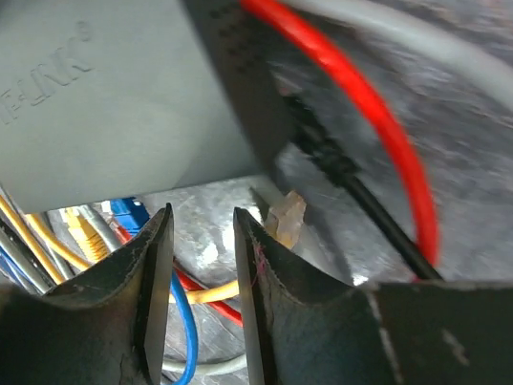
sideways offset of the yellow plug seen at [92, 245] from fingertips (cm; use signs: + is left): 5.8
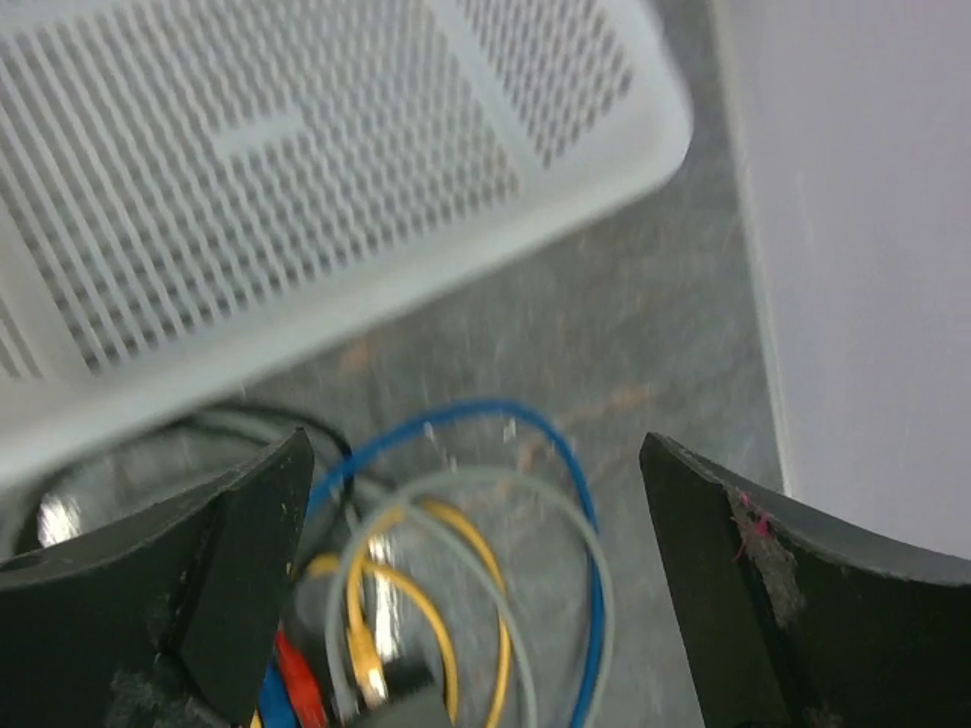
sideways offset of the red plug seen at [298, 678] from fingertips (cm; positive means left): 8.5
